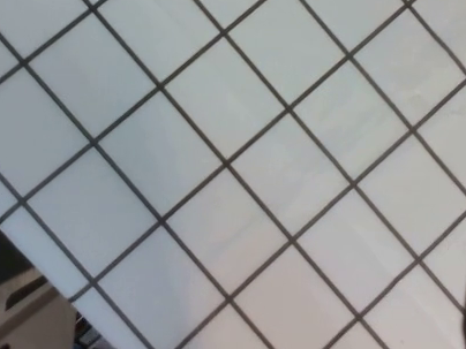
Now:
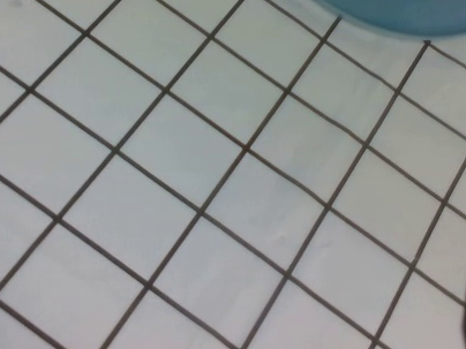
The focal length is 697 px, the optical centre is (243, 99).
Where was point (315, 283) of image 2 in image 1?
[436, 144]
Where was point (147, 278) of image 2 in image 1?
[289, 102]
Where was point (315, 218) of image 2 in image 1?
[455, 85]
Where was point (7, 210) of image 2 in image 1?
[183, 13]
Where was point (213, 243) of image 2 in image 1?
[354, 85]
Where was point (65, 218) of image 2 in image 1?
[230, 32]
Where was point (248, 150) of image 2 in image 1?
[409, 6]
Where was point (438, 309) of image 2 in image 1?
out of view
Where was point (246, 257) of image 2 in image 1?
[380, 105]
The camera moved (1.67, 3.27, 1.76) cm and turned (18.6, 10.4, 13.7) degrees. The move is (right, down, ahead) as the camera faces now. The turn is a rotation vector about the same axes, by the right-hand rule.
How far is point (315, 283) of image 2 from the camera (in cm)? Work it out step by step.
In image 1: (436, 144)
Lens distortion: small
With the camera's turn undone = (436, 144) rotated by (-18.6, -10.4, -13.7) degrees = (346, 342)
Parallax in y = 342 - 283 = 59 px
Pixels from centre = 342 - 99 = 243 px
Depth = (focal length × move down - pixels from centre × move ahead) / parallax = (697 × 3.27 - 243 × 1.76) / 59 = (2279.19 - 427.68) / 59 = 1851.51 / 59 = 31.4 cm
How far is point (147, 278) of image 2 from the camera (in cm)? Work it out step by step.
In image 1: (289, 102)
Lens distortion: small
With the camera's turn undone = (289, 102) rotated by (-18.6, -10.4, -13.7) degrees = (189, 340)
Parallax in y = 340 - 278 = 62 px
Pixels from centre = 340 - 99 = 241 px
Depth = (focal length × move down - pixels from centre × move ahead) / parallax = (697 × 3.27 - 241 × 1.76) / 62 = (2279.19 - 424.16) / 62 = 1855.03 / 62 = 29.9 cm
